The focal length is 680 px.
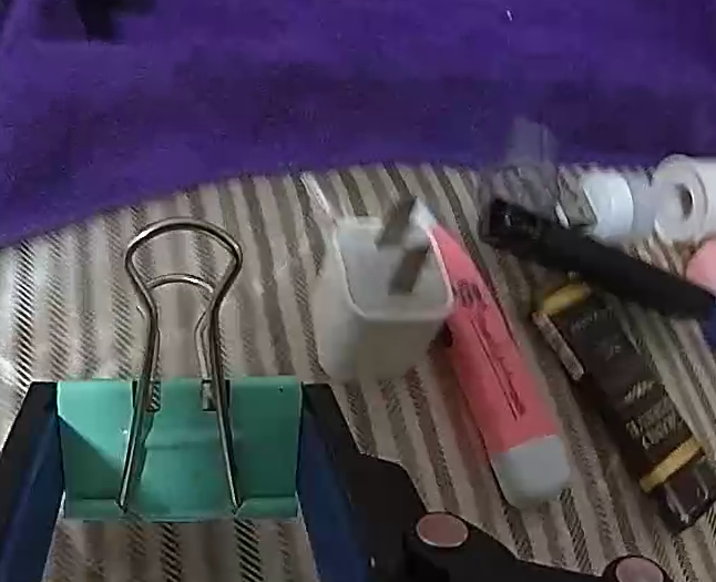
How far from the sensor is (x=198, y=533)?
0.432ft

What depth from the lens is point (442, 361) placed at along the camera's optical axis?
6.78 inches

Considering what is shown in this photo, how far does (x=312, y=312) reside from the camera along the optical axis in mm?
170

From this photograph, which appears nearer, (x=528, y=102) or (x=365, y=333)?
(x=365, y=333)

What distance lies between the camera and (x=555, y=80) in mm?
197

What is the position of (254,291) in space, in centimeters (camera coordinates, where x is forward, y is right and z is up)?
(17.0, -2.6, 0.0)

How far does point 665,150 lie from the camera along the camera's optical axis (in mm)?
239

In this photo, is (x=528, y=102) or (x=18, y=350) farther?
(x=528, y=102)

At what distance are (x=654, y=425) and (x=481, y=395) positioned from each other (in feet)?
0.167

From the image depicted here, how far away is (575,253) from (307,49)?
94mm

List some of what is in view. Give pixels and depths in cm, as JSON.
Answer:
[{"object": "purple towel", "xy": [357, 26], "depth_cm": 24.7}]

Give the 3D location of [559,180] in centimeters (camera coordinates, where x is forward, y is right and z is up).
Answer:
(20.2, 6.3, 3.2)

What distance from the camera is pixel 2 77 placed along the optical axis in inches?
5.89

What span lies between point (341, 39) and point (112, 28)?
84 mm

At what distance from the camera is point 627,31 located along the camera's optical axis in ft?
1.012

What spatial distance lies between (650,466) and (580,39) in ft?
0.666

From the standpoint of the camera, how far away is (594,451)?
16.8 cm

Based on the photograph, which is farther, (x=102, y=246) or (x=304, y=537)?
(x=102, y=246)
